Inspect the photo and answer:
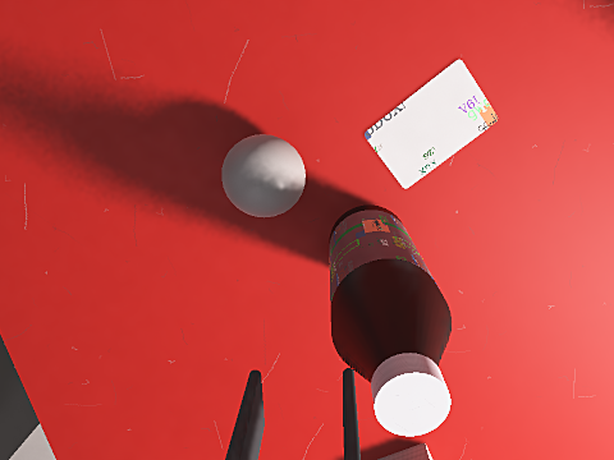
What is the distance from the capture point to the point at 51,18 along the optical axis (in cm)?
30.8

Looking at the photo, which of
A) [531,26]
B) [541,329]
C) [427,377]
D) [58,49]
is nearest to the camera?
[427,377]

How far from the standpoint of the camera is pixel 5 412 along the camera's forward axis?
0.631m

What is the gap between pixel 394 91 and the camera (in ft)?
1.021

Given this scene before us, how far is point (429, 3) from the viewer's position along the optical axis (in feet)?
0.960

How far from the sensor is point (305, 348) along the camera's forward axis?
0.380 meters

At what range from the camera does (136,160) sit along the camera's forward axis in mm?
335

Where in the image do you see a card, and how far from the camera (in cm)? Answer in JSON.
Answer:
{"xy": [431, 124], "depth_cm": 31.6}

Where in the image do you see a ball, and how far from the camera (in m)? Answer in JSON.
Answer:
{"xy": [264, 175], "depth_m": 0.278}

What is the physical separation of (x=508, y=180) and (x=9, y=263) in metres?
0.396

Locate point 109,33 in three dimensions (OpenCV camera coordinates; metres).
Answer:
(-0.133, -0.133, 0.309)

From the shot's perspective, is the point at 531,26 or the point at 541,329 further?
the point at 541,329

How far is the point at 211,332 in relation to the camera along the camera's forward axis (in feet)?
1.241

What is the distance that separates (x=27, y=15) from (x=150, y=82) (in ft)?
0.282

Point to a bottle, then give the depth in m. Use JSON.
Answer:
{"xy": [389, 318], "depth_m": 0.194}

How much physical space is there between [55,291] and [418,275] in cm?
30.2

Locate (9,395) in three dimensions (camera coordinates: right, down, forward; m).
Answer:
(-0.409, 0.229, 0.642)

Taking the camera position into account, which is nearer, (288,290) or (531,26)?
(531,26)

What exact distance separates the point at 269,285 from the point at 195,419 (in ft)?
0.496

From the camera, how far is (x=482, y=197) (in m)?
0.332
